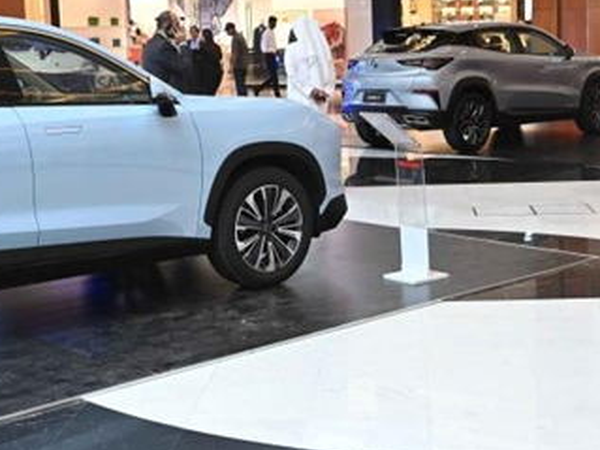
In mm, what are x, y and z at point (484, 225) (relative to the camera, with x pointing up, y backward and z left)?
(-3, -8393, -1474)

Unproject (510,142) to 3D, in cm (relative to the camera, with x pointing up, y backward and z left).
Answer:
(113, -1425, -288)

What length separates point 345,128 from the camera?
17.1m

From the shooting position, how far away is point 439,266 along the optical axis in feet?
23.1

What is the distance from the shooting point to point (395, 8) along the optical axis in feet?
76.0

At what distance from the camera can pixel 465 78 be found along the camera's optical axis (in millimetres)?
12648

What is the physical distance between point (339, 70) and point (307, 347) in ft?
66.1

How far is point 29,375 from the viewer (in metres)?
5.23

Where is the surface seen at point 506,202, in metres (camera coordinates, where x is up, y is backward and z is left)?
(0.20, -9.40, -1.86)

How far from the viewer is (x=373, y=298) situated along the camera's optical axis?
627cm

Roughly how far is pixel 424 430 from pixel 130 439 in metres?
1.16

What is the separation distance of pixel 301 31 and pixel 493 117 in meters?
2.76

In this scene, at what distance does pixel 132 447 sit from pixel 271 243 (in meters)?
2.42

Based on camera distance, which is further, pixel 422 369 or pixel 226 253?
pixel 226 253

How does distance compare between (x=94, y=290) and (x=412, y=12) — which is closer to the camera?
(x=94, y=290)

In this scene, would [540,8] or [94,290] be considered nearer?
[94,290]

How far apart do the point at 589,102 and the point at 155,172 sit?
9.73m

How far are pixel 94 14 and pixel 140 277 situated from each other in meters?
22.2

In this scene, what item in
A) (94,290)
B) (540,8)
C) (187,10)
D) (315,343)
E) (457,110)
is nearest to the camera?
(315,343)

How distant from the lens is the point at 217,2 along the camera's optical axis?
29.1 metres

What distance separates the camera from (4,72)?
5.58 metres

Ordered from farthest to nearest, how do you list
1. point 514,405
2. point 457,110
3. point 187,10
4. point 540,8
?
point 187,10 > point 540,8 > point 457,110 > point 514,405

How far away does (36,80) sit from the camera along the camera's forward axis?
5684 mm
